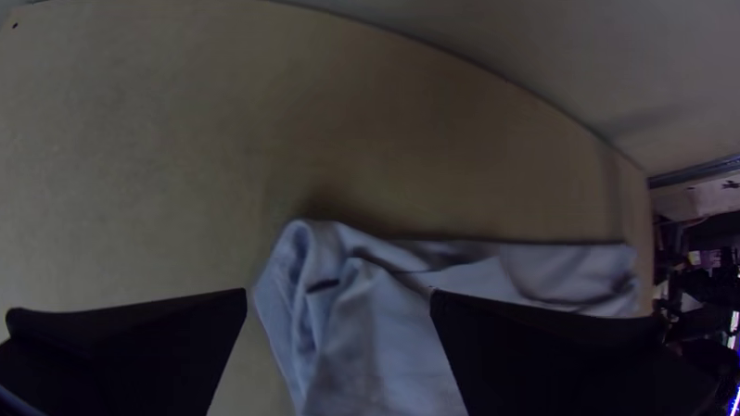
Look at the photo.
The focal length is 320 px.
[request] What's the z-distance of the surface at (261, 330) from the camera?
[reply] 187mm
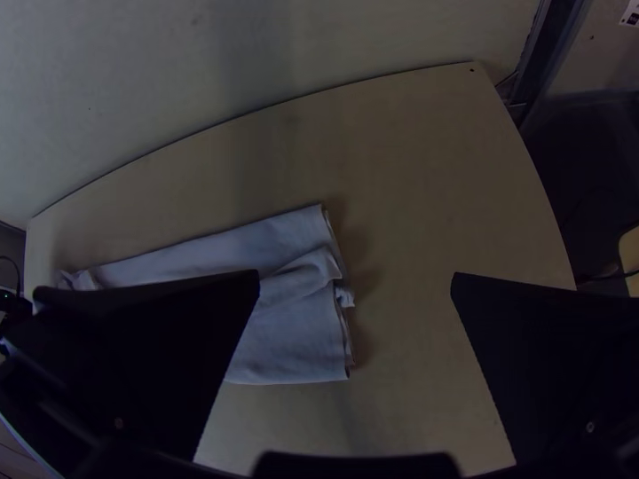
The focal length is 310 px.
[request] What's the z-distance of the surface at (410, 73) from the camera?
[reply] 398mm
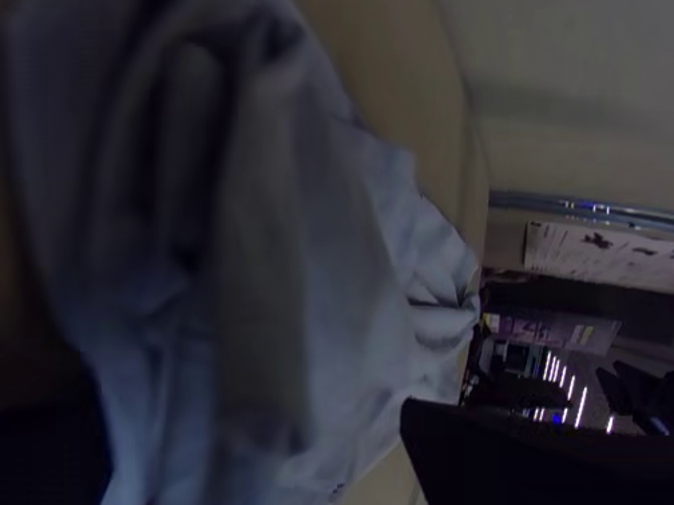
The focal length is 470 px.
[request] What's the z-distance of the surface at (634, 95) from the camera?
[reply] 472mm
